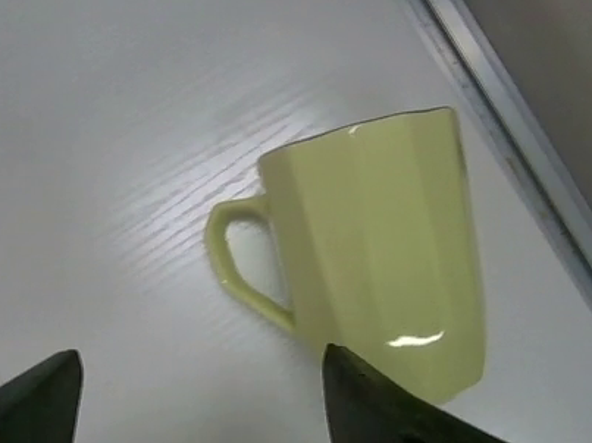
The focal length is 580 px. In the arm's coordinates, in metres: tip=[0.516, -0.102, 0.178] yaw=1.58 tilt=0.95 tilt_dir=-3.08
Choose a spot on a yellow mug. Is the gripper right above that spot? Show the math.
Yellow mug: at (379, 267)
Going straight down, the gripper lands at: (236, 343)
Error right in the image ≈ 0.059 m
Error up in the image ≈ 0.029 m
Image right, in the arm's axes = (cos(yaw), sin(yaw)) = (cos(1.58), sin(1.58)) = (-0.009, 1.000)
Image up, in the arm's axes = (-sin(yaw), cos(yaw)) = (-1.000, -0.009)
Move = error right × image right + error up × image up = 0.059 × (-0.009, 1.000) + 0.029 × (-1.000, -0.009) = (-0.030, 0.059) m
Target = tip + move = (0.516, -0.102) + (-0.030, 0.059) = (0.486, -0.043) m
Distance to move = √((-0.030)² + 0.059²) = 0.066 m
Lined up (within 0.02 m)? 0.066 ≥ 0.02, so no
